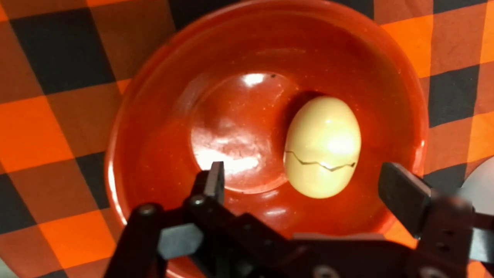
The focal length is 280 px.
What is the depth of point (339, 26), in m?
0.128
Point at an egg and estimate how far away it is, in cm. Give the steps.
Position in the image: (322, 134)
Endpoints: (313, 197), (332, 97)
Apparent size = √((332 - 313)² + (197 - 97)²) = 102 px
True size ≈ 6.2 cm
Depth = focal length · true size / apparent size = 280 · 6.2 / 102 = 17.0 cm
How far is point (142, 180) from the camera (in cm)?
15.9
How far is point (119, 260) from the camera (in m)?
0.084
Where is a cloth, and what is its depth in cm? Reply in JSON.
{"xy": [62, 50], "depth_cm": 15.7}
